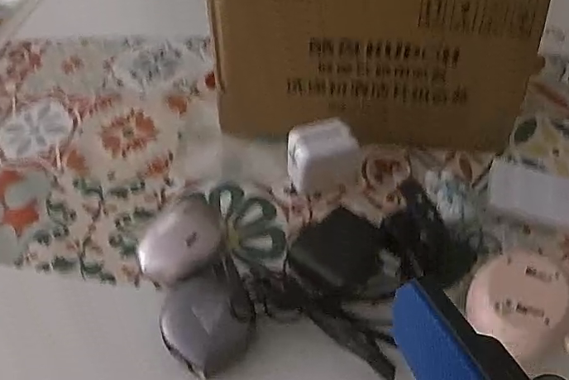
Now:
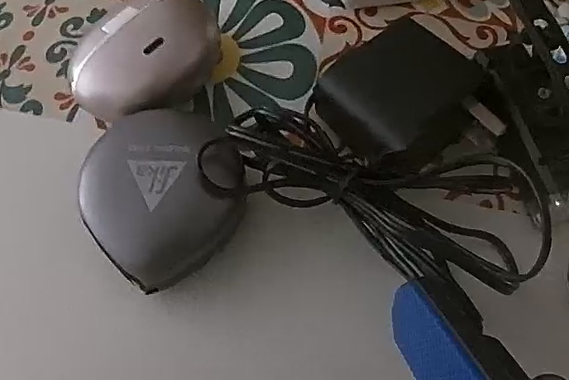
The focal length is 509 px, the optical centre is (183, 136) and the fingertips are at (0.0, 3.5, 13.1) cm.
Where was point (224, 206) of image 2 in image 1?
[246, 327]
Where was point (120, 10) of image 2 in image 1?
[159, 211]
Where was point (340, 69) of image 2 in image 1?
[301, 241]
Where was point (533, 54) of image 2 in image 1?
[415, 217]
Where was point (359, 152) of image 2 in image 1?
[317, 287]
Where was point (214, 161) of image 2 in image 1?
[238, 301]
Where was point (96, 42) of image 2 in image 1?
[152, 237]
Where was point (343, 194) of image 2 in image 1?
[311, 311]
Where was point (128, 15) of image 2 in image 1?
[171, 219]
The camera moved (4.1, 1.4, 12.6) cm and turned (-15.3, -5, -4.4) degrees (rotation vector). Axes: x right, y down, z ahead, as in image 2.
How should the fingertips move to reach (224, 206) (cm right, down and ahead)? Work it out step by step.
Match in image 1: (246, 327)
Lens distortion: too large to triangulate
Depth ≈ 15.0 cm
Right of the camera = (x - centre x) × depth / focal length = (224 - 183) × 15.0 / 509 = 1.2 cm
Down from the camera = (y - centre y) × depth / focal length = (206 - 136) × 15.0 / 509 = 2.1 cm
Offset = (right, down, depth) - fingertips = (1.2, 2.1, 15.0) - (0.0, 3.5, 13.1) = (1.2, -1.4, 1.9) cm
If I closed now, would that point be between the fingertips? no
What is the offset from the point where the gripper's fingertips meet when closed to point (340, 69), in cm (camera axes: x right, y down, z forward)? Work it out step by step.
Match in image 1: (301, 241)
Lens distortion: too large to triangulate
Depth ≈ 16.5 cm
Right of the camera ≈ 5.3 cm
Down from the camera ≈ -2.2 cm
Offset = (right, down, depth) - fingertips = (5.3, -2.2, 16.5) - (0.0, 3.5, 13.1) = (5.3, -5.7, 3.4) cm
If I closed now, would that point be between the fingertips? no
